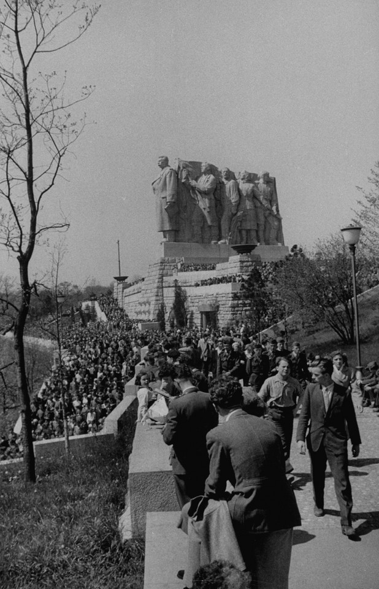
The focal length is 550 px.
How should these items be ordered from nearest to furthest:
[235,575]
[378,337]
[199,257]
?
[235,575] → [378,337] → [199,257]

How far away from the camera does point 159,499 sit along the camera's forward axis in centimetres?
521

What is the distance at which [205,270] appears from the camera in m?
34.7

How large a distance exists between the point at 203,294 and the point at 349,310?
1146 centimetres

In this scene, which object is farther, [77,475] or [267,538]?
[77,475]

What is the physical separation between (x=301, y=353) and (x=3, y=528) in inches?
294

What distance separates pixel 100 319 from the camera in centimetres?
4753

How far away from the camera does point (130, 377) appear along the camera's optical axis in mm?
17703

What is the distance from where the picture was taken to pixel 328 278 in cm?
2067

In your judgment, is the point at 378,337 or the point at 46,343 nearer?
the point at 378,337

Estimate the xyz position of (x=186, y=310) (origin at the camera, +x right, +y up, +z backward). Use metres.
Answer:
(-0.21, -1.00, -33.44)

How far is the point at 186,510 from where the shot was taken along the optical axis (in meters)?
3.07

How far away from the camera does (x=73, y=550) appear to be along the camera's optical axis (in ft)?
16.3

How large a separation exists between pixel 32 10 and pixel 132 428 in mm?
7292

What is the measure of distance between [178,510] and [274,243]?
44.9m

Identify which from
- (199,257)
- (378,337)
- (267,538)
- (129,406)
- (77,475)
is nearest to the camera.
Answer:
(267,538)

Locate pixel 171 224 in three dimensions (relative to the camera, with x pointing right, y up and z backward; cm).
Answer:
(-146, 568, -4412)

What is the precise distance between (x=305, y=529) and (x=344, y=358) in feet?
11.4

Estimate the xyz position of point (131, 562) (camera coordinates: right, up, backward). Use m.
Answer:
(-0.52, -2.41, -4.91)

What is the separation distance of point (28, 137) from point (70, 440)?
6294 millimetres

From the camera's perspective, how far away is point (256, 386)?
10.1 m

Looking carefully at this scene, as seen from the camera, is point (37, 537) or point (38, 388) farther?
point (38, 388)

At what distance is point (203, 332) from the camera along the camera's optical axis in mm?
24438
